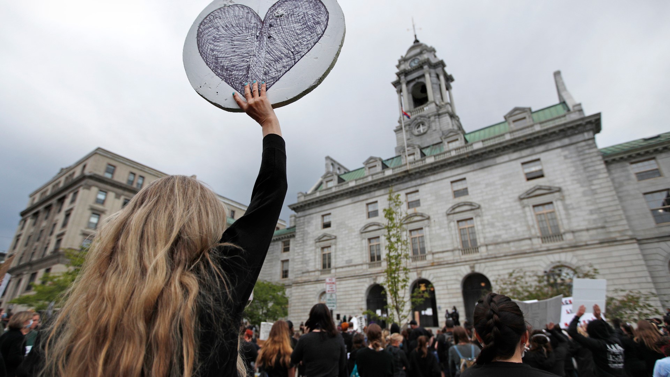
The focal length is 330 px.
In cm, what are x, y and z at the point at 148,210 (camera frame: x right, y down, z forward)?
(-75, 9, 134)

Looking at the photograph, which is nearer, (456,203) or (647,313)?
(647,313)

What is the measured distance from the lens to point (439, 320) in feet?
84.0

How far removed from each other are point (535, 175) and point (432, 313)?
536 inches

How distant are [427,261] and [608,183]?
13.7 m

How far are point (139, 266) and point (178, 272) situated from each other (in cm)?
16

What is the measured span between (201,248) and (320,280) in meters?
33.1

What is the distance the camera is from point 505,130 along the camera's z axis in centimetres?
3153

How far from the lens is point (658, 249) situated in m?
22.1

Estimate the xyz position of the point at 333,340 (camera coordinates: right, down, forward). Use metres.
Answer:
(-0.03, 2.29, 4.99)

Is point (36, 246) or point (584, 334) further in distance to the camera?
point (36, 246)

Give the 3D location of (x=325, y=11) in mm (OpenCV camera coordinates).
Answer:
(-63, -1115, 2086)

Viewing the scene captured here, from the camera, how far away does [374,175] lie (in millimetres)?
34094

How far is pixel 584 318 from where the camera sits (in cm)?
1046

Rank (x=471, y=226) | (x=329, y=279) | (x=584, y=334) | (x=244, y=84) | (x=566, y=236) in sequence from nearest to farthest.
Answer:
(x=244, y=84) → (x=584, y=334) → (x=329, y=279) → (x=566, y=236) → (x=471, y=226)

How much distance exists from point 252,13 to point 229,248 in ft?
5.33

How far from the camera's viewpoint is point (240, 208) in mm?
57812

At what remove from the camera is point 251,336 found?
348 inches

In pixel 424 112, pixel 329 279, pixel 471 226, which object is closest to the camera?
pixel 329 279

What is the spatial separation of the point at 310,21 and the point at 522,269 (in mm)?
26079

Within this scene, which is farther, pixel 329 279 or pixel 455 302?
pixel 455 302

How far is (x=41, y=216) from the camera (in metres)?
49.1

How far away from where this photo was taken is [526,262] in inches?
924
